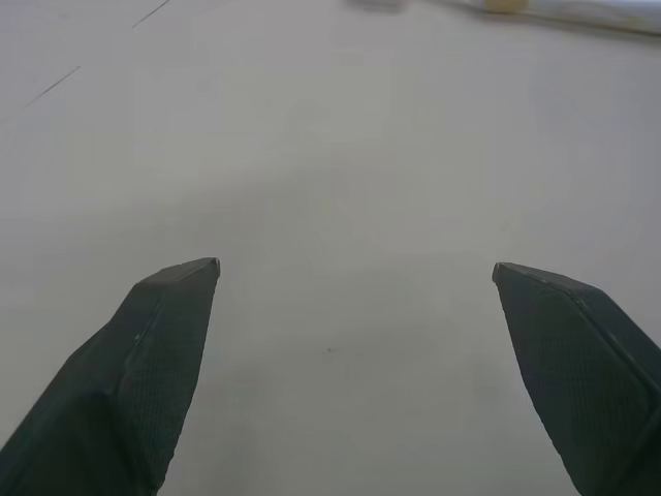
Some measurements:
The real-world distance between point 131,393 and point 623,334 is approximately 7 centimetres.
The camera's distance to point 549,311 comes out to 8 centimetres.
Checking point 469,16 against point 615,400, the one with less depth is point 615,400.
